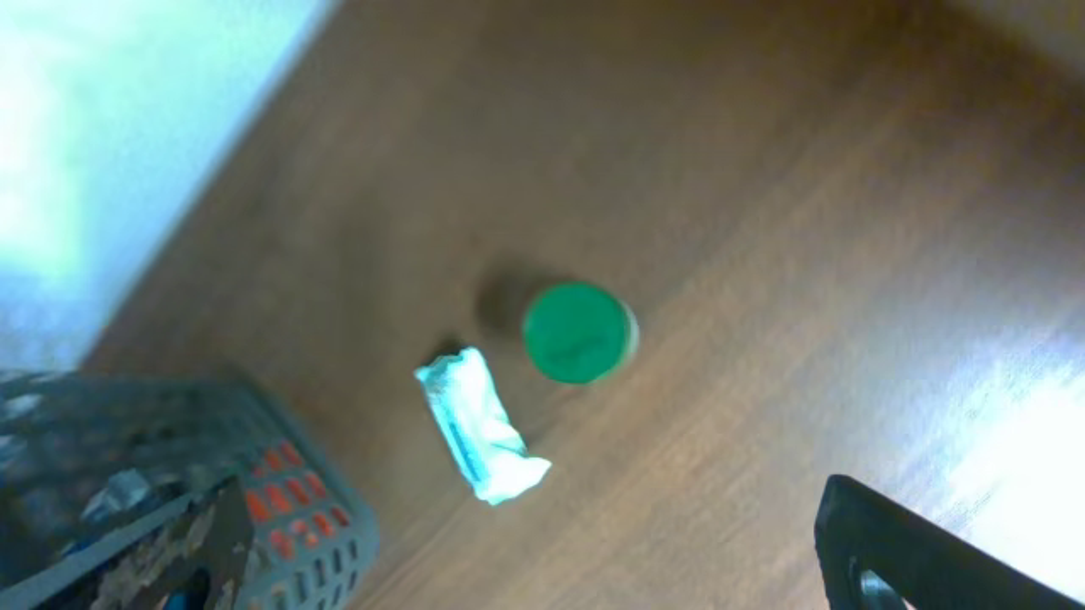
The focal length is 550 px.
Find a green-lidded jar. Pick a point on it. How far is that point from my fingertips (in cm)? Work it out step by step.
Where the fingertips would meet: pixel (536, 504), depth ≈ 9.5 cm
Green-lidded jar: pixel (582, 332), depth ≈ 35.4 cm
Ahead = object depth − fingertip depth = 35.4 − 9.5 = 25.9 cm
Right of the fingertips ≈ 2.9 cm
Down from the fingertips ≈ -1.6 cm
Total distance = √(ahead² + right² + down²) = √(25.9² + 2.9² + (-1.6)²) = 26.1 cm
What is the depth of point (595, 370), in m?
0.350
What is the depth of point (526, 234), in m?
0.456
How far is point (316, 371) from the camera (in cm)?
50.6
